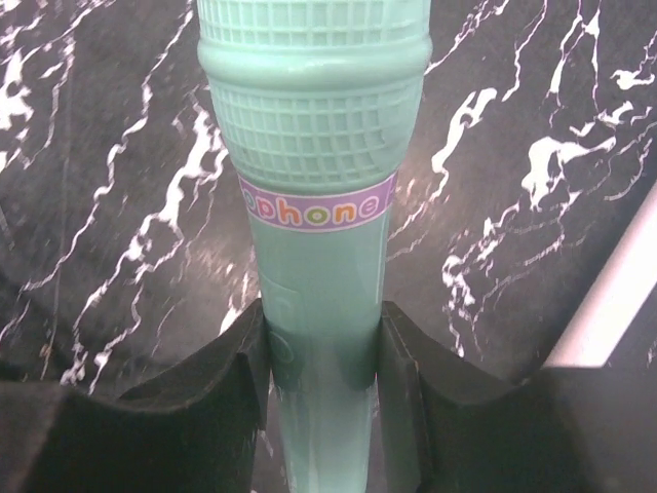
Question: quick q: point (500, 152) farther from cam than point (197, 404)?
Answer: Yes

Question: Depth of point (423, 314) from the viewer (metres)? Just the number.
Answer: 0.260

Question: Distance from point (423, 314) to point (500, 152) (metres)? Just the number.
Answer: 0.101

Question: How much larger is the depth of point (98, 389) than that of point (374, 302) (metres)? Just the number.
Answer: 0.148

